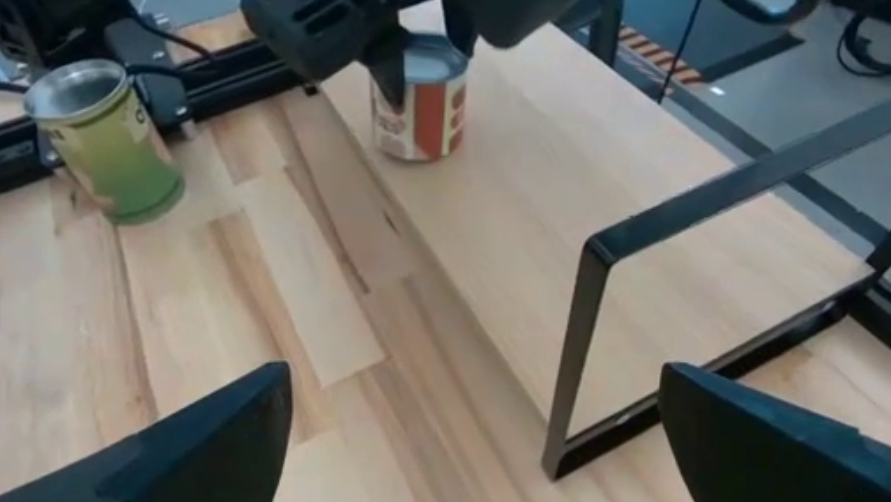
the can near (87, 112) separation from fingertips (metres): 0.37
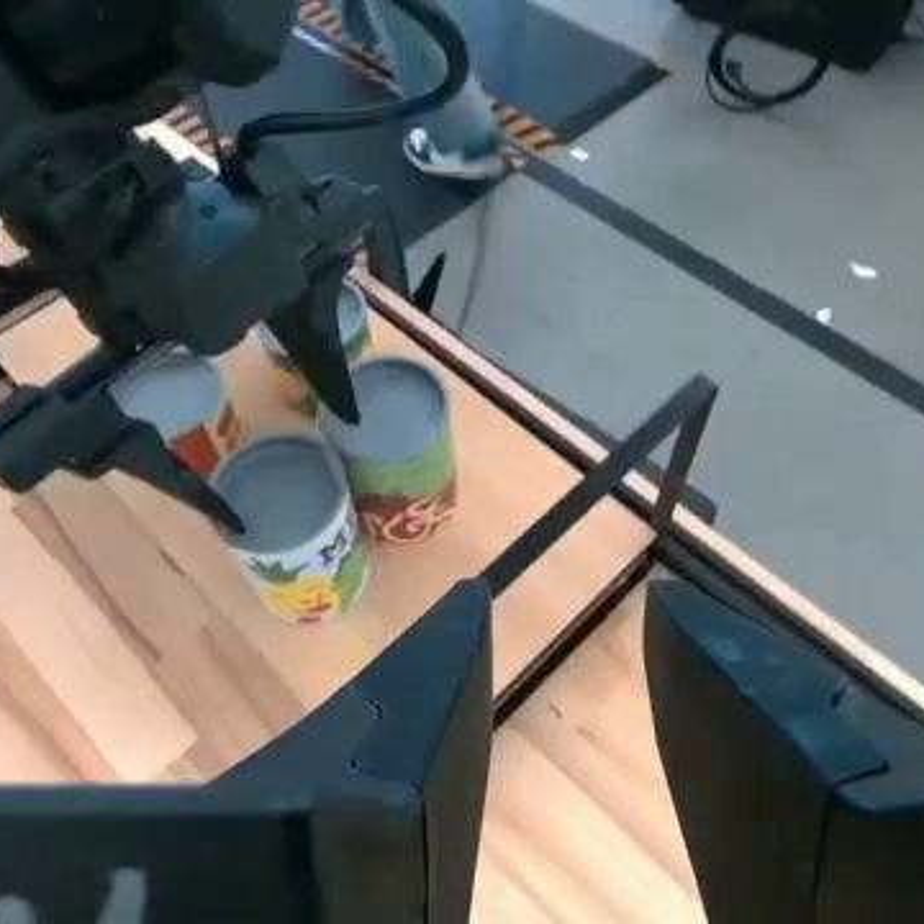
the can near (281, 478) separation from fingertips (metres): 0.30
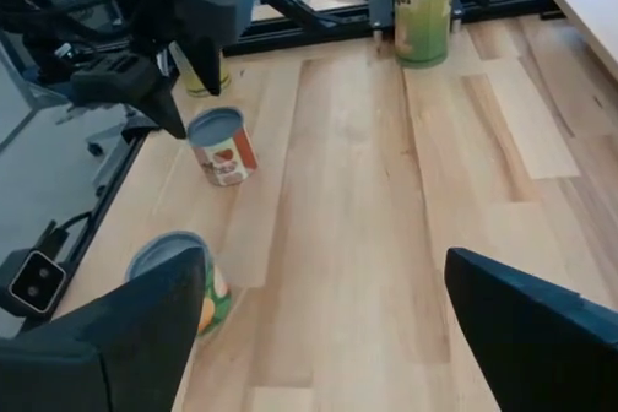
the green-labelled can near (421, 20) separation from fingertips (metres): 0.44
